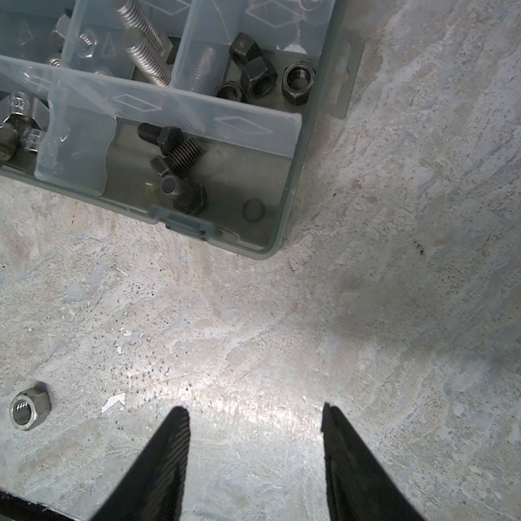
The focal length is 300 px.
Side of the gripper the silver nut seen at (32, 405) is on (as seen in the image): left
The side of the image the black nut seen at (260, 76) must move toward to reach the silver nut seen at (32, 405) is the left.
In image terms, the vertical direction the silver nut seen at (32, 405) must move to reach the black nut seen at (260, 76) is up.
